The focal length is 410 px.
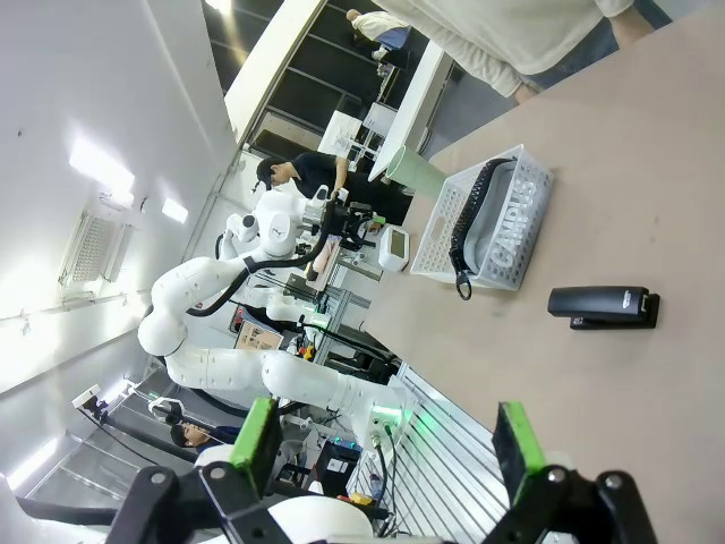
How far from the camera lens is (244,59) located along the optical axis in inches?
211.16

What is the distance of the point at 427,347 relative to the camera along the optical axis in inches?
30.46

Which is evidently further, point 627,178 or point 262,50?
point 262,50

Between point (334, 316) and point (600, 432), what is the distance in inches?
88.11

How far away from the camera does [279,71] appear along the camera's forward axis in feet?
18.215

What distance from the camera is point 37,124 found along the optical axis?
58.10 inches

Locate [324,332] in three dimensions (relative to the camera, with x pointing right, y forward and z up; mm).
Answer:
(-239, 2495, -317)

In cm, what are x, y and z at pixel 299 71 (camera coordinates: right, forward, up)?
(-96.3, 560.5, 313.7)

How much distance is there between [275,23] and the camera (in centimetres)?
518.4

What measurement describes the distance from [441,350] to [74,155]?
2366mm

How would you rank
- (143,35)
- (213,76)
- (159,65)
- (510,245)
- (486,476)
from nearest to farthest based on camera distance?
(510,245) < (486,476) < (143,35) < (159,65) < (213,76)

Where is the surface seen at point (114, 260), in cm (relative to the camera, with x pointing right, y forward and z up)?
(-214.2, 310.3, 17.7)

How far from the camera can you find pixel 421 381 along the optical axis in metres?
1.043

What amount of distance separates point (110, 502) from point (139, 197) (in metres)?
2.589

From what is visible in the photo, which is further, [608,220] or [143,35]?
[143,35]

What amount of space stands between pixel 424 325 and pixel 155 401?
2094 mm

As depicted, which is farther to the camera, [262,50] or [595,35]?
[262,50]

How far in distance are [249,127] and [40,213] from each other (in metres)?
4.449

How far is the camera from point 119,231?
3.029 m

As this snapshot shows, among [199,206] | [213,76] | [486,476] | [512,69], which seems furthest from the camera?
[199,206]

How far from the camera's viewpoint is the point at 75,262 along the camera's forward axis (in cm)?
234.8

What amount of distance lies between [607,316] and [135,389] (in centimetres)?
542.9

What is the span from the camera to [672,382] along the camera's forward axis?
0.895ft
